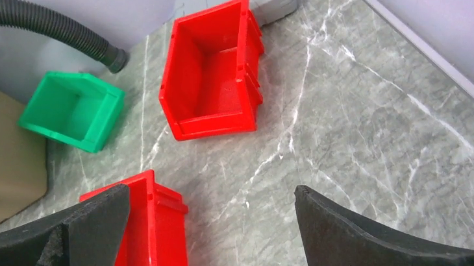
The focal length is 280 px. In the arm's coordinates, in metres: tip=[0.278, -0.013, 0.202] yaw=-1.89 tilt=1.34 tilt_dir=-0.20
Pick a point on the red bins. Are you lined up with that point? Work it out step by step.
Red bins: at (213, 71)
Where the gripper would land if lowered vertically: (295, 240)
Error right in the image ≈ -0.101 m
Error up in the image ≈ 0.269 m
Image right, in the arm's axes = (cos(yaw), sin(yaw)) = (cos(-1.89), sin(-1.89)) = (-0.314, -0.949)
Image up, in the arm's axes = (-sin(yaw), cos(yaw)) = (0.949, -0.314)
Move = error right × image right + error up × image up = -0.101 × (-0.314, -0.949) + 0.269 × (0.949, -0.314) = (0.287, 0.011) m
Goal = tip + move = (0.278, -0.013) + (0.287, 0.011) = (0.565, -0.002) m
Length of the move = √(0.287² + 0.011²) = 0.287 m
Lined up (within 0.02 m)? 0.287 ≥ 0.02, so no
